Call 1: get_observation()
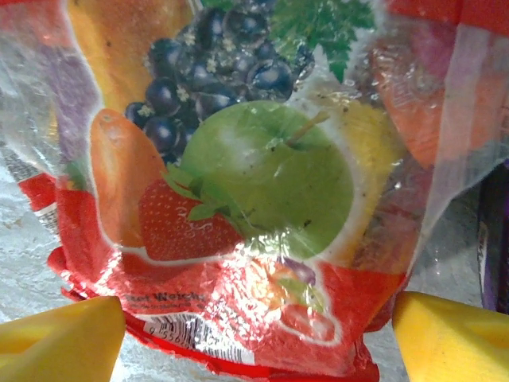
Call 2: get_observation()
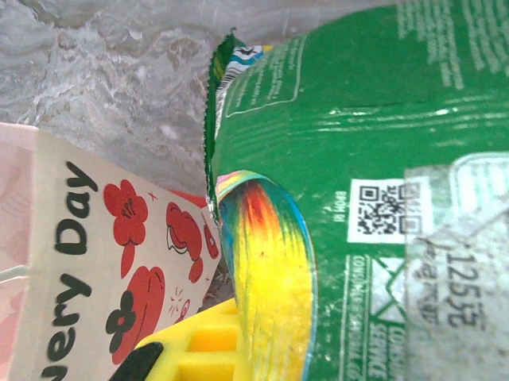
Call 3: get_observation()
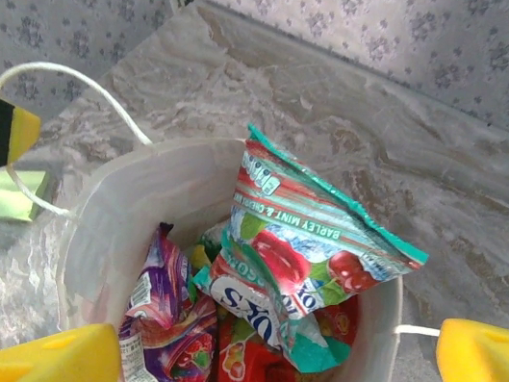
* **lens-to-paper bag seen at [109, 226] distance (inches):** 11.0
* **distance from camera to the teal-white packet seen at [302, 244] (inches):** 8.5
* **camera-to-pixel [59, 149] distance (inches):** 23.8
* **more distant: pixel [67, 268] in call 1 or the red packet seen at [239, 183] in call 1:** pixel [67, 268] in call 1
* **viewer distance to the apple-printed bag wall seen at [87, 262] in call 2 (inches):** 5.7
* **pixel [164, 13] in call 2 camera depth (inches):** 18.0
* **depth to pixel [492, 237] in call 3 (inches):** 18.4
